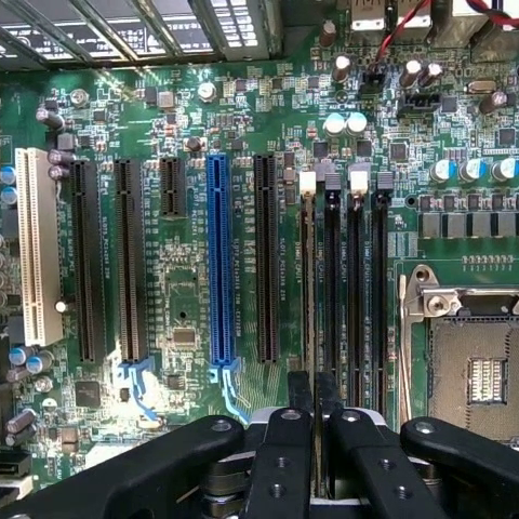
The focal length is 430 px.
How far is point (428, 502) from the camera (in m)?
0.072
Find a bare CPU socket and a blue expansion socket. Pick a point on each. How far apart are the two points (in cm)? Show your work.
Bare CPU socket: pixel (489, 378), depth ≈ 18.5 cm
Blue expansion socket: pixel (218, 260), depth ≈ 18.2 cm
Gap in the image plane ≈ 12.8 cm
Depth gap = 18.5 − 18.2 = 0.3 cm
Total distance = √(gap in the image plane² + depth gap²) = √(12.8² + 0.3²) = 12.8 cm
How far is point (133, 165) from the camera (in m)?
0.183
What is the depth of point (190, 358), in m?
0.193
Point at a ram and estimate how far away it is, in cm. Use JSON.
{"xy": [308, 315], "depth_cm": 18.5}
